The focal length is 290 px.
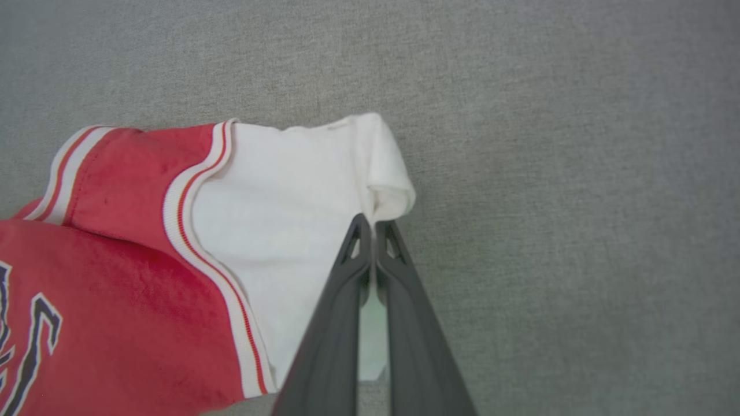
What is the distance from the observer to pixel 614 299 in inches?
5.10

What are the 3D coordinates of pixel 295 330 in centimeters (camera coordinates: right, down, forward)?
(-3.5, 6.1, 13.6)

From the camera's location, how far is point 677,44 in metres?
0.142

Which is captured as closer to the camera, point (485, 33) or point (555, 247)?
point (555, 247)

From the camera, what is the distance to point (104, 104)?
19.5 centimetres

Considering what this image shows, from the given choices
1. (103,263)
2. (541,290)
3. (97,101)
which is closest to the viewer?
(541,290)

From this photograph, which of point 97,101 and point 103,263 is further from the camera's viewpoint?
point 97,101

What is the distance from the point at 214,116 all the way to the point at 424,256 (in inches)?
5.98

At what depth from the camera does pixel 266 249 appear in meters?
0.141

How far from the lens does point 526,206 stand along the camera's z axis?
14.1 cm

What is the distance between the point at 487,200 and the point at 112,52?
28.5cm

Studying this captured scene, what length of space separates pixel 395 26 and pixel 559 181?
126 mm

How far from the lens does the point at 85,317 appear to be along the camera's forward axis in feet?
0.485

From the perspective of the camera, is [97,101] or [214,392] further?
[97,101]

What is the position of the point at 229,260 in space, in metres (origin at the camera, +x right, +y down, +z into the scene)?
(-0.072, 0.029, 0.146)

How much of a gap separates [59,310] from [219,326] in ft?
0.312

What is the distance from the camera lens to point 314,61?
0.169m

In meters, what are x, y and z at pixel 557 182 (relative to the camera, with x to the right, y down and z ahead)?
(0.095, -0.011, 0.140)

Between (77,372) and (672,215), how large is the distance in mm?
320

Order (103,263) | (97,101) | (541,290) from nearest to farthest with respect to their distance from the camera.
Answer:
(541,290) < (103,263) < (97,101)

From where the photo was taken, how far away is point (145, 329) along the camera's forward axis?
0.484 feet

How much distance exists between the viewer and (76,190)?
166mm

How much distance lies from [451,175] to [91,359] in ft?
0.717
